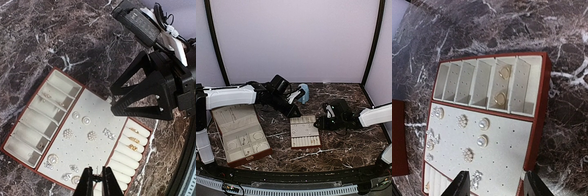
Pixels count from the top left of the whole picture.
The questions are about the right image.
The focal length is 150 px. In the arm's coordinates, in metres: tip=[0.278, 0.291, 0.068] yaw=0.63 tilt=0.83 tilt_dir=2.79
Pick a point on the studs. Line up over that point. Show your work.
Studs: at (466, 154)
Spot straight below the gripper: (514, 169)
Offset right in the image ≈ -0.052 m
Offset up in the image ≈ 0.011 m
Image right, in the arm's axes = (cos(yaw), sin(yaw)) = (cos(0.63), sin(0.63)) = (0.808, 0.589)
Image up, in the arm's axes = (-sin(yaw), cos(yaw)) = (-0.589, 0.808)
Move = offset right * image right + offset up * image up = -0.052 * (0.808, 0.589) + 0.011 * (-0.589, 0.808) = (-0.048, -0.022) m
New position = tip + move = (0.278, 0.291) + (-0.048, -0.022) = (0.230, 0.269) m
Distance to move = sqrt((-0.048)^2 + (-0.022)^2) = 0.053 m
Lined up before the move (within 0.02 m)? 0.053 >= 0.02, so no
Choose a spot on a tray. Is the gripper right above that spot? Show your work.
Tray: at (538, 116)
Spot straight below the gripper: (514, 169)
Offset right in the image ≈ 0.022 m
Offset up in the image ≈ 0.046 m
Image right, in the arm's axes = (cos(yaw), sin(yaw)) = (cos(0.63), sin(0.63)) = (0.808, 0.589)
Image up, in the arm's axes = (-sin(yaw), cos(yaw)) = (-0.589, 0.808)
Move = offset right * image right + offset up * image up = 0.022 * (0.808, 0.589) + 0.046 * (-0.589, 0.808) = (-0.009, 0.050) m
New position = tip + move = (0.278, 0.291) + (-0.009, 0.050) = (0.269, 0.341) m
Distance to move = sqrt((-0.009)^2 + 0.050^2) = 0.051 m
Lined up (within 0.02 m)? 0.051 >= 0.02, so no
